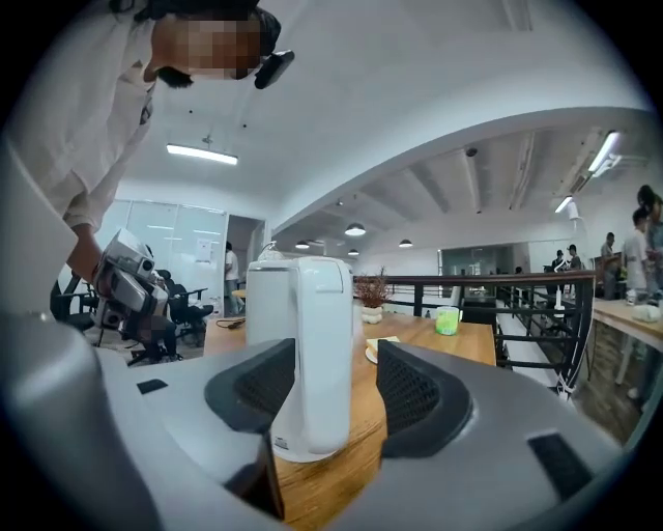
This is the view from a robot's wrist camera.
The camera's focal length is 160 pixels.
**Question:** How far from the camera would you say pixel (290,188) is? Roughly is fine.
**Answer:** ~129 inches

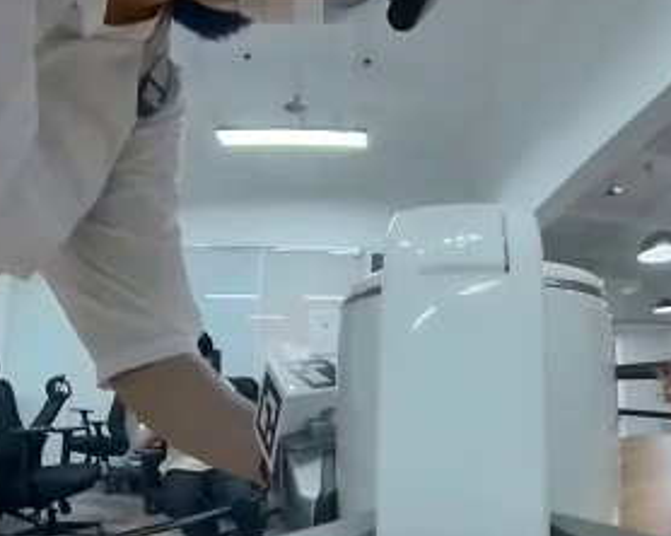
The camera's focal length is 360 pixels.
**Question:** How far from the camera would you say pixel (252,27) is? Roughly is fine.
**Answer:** ~124 inches

